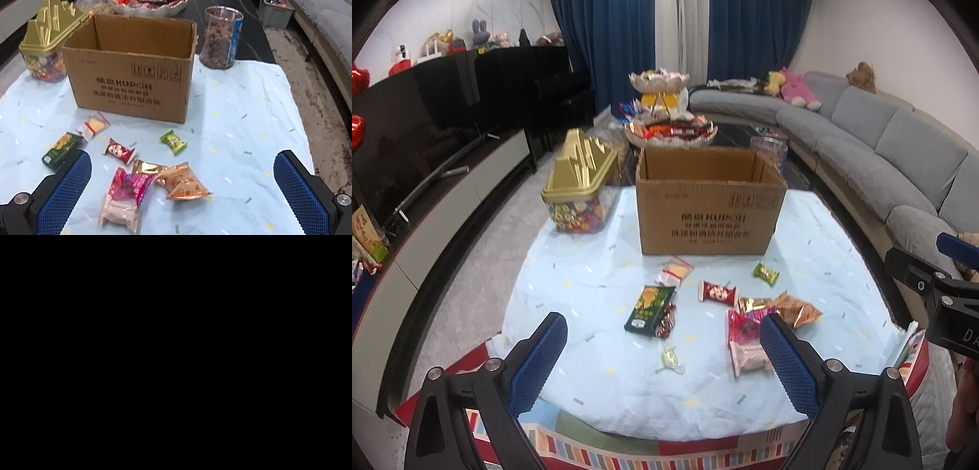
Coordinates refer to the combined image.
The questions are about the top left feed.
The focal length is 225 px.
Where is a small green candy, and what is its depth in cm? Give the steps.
Position in the image: (173, 141)
Endpoints: (165, 133), (182, 151)
Apparent span = √((182 − 165)² + (151 − 133)²) = 25 px
Physical span ≈ 4.3 cm
Depth = focal length × physical span / apparent span = 225 × 4.3 / 25 = 38.7 cm
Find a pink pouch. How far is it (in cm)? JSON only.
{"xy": [127, 196], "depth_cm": 29.7}
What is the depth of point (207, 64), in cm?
58.0
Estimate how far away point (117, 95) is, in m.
0.404
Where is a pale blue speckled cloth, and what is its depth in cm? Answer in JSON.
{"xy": [226, 212], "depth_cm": 29.9}
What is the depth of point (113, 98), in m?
0.410
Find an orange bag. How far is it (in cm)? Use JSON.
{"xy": [185, 181], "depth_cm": 29.9}
